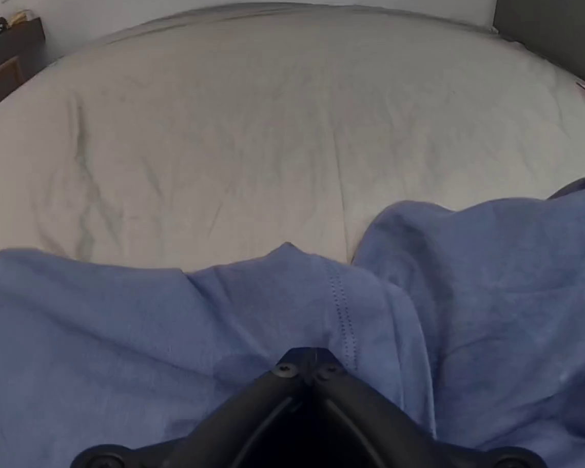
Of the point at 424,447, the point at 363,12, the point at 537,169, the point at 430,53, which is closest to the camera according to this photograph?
the point at 424,447

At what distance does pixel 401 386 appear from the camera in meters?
0.100

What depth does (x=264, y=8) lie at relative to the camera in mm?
868

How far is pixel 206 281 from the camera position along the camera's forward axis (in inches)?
5.51

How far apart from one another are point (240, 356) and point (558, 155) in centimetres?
36.9

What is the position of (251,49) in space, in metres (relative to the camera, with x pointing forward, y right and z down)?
(0.459, -0.079, -0.335)

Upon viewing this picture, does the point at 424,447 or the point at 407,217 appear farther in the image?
the point at 407,217

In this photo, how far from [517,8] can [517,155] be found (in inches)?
50.32

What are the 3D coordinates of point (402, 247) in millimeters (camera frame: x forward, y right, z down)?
(141, 55, 7)

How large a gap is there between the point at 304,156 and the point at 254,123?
0.073 m

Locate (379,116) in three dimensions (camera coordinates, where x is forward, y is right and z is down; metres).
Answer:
(0.266, 0.086, -0.117)

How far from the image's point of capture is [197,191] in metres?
0.200

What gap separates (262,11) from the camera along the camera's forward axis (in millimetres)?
827

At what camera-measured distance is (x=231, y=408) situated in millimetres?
67

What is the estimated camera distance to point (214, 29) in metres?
0.645

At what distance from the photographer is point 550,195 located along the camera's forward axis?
0.610 ft

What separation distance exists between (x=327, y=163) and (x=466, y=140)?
149 millimetres

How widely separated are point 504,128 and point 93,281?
40.0 cm

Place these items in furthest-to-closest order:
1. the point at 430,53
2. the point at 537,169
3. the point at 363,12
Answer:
the point at 363,12 > the point at 430,53 > the point at 537,169

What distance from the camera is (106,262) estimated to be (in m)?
0.161

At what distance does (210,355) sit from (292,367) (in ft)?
0.158

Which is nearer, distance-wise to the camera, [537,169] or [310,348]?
[310,348]

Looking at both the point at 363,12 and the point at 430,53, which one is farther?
the point at 363,12
